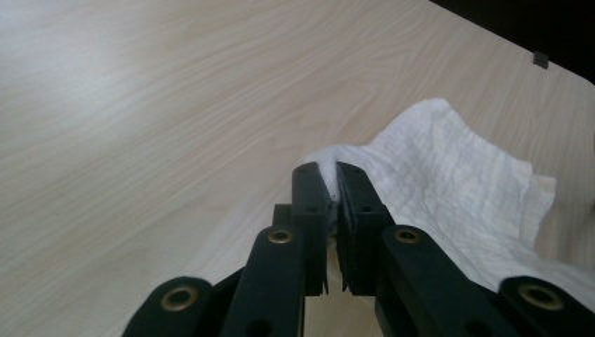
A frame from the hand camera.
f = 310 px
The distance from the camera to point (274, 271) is 60 mm.
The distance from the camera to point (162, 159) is 215 mm.
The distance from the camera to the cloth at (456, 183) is 232 mm.
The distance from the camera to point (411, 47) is 395 mm.
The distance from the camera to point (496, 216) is 219 mm.
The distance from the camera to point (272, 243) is 69 mm.
